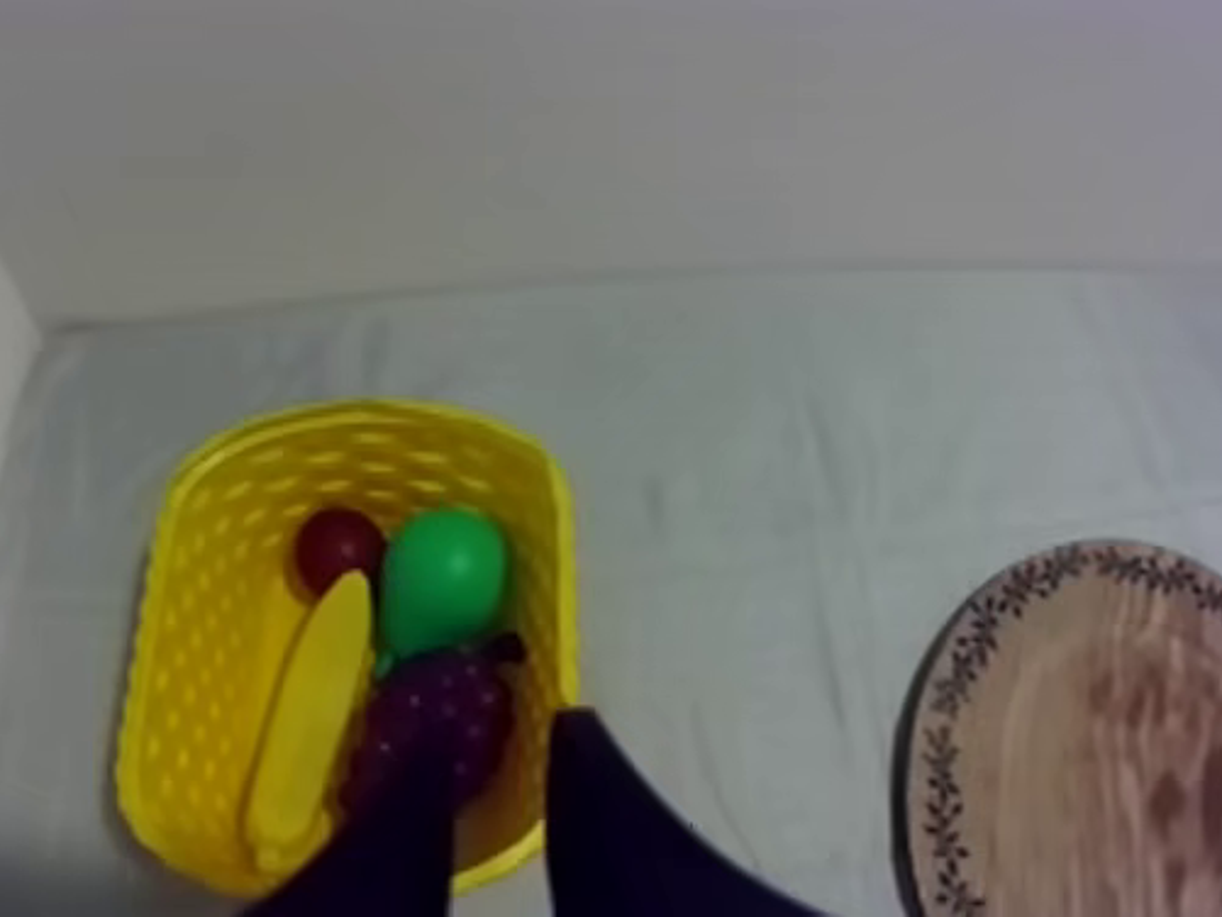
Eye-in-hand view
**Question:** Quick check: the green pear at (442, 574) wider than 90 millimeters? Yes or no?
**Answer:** no

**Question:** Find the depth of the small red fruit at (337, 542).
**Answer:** Roughly 48.2 centimeters.

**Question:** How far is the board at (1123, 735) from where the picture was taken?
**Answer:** The depth is 42.0 centimeters.

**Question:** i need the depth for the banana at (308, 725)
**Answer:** Depth: 43.9 centimeters.

